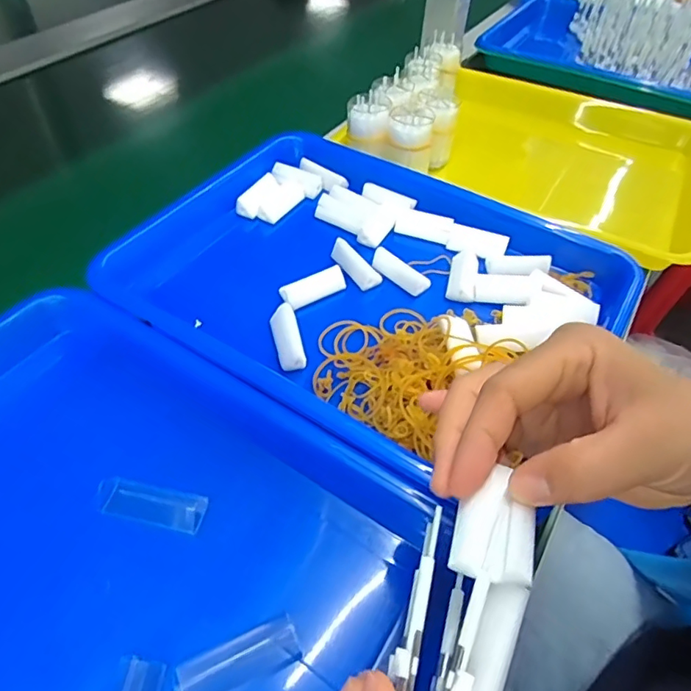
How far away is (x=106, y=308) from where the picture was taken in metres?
0.337

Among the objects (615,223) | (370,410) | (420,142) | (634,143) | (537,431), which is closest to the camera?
(537,431)

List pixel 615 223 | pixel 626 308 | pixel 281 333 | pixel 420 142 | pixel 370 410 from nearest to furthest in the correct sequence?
pixel 370 410
pixel 281 333
pixel 626 308
pixel 420 142
pixel 615 223

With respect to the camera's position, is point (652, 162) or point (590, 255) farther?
point (652, 162)

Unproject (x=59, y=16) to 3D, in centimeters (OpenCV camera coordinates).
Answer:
(-97.5, -112.1, 177.5)

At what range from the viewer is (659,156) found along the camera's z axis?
54.2 centimetres

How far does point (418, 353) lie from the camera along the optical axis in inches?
13.35

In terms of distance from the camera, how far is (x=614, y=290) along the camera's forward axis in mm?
383

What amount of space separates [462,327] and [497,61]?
1.562 feet

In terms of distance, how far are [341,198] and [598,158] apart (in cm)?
34.2

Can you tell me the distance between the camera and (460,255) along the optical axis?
1.334ft

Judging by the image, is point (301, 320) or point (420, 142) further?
point (420, 142)

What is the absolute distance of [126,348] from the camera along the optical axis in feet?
1.074

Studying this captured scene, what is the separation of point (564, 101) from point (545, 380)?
1.572 ft

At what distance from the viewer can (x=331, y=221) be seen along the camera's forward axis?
427 mm

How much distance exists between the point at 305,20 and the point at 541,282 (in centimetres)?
224.7

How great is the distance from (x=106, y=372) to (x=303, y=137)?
272 mm

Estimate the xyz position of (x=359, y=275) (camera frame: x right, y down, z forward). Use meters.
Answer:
(0.010, -0.052, 0.386)

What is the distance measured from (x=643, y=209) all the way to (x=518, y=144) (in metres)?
0.161

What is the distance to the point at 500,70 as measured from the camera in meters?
0.658

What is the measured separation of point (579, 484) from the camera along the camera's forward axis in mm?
179

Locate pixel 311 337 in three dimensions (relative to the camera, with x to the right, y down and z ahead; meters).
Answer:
(-0.023, -0.006, 0.354)

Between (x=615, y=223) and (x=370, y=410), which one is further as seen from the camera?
(x=615, y=223)
